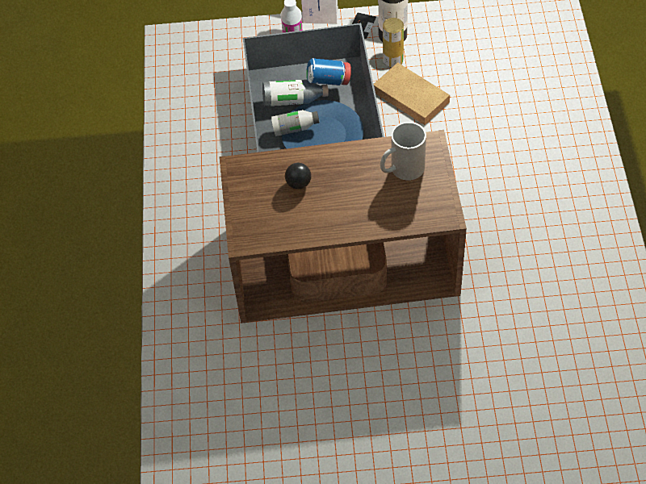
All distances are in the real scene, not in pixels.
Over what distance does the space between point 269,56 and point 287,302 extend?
0.724 meters

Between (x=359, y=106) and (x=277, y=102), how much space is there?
0.692 feet

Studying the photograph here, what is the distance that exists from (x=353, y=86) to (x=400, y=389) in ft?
2.859

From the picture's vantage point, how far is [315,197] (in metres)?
2.670

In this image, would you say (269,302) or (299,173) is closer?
(299,173)

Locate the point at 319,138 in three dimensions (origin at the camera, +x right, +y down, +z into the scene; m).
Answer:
(-0.009, -0.256, 3.093)

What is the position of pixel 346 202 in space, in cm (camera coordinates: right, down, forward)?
(4.9, -8.3, 265.8)

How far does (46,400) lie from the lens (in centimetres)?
339.9

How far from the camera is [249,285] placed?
9.344 ft

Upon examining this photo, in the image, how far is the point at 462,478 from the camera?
101.31 inches

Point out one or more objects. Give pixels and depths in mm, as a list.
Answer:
- box [411,93]: 3133 mm
- bottle [294,122]: 3048 mm

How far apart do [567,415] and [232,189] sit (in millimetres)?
858

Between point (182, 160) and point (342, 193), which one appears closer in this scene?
point (342, 193)

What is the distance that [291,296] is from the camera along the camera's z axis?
2827mm

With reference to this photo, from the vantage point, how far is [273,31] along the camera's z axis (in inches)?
130.52

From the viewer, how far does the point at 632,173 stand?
374.8 cm

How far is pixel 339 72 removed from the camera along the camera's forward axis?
10.111ft

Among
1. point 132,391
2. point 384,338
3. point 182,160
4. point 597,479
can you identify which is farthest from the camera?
point 132,391
